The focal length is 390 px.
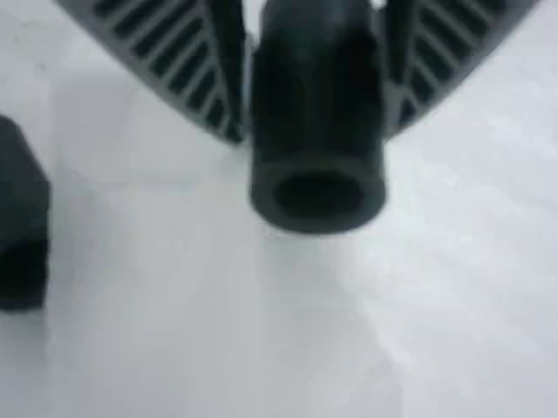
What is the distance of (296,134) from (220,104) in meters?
0.02

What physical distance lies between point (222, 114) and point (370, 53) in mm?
37

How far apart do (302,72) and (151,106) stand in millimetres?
68

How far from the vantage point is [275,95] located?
87 millimetres

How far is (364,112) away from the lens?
0.09m

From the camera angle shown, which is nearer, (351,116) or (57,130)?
(351,116)

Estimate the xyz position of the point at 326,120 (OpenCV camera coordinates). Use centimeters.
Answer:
(1.1, -1.7, 8.2)

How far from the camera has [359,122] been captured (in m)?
0.08

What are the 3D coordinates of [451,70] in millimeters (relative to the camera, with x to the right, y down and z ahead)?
(33, -25, 75)

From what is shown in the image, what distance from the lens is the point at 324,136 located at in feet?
0.27

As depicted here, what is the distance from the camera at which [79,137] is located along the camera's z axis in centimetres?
14.1

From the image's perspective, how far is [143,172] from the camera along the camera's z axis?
14.8cm

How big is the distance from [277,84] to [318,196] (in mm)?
28

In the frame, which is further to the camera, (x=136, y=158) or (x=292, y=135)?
(x=136, y=158)

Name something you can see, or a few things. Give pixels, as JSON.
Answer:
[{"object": "black sleeve", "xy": [316, 166]}]

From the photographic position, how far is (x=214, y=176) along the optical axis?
14.9cm

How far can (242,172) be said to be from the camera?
0.485 ft
